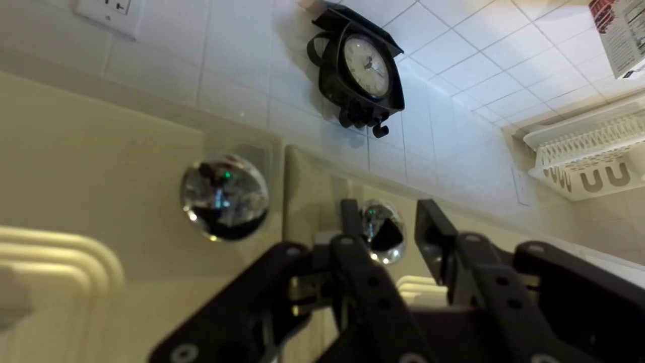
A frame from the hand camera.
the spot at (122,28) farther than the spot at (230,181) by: 316 mm.
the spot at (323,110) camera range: 646 mm.
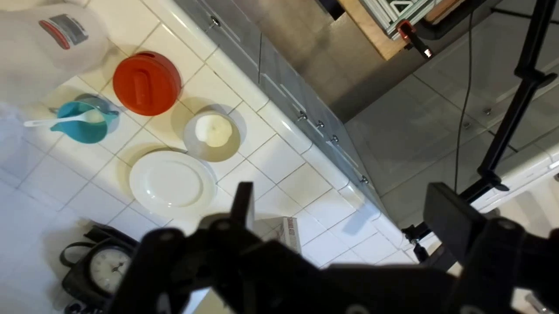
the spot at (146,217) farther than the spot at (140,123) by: 146 mm.
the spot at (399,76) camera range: 1675 mm.
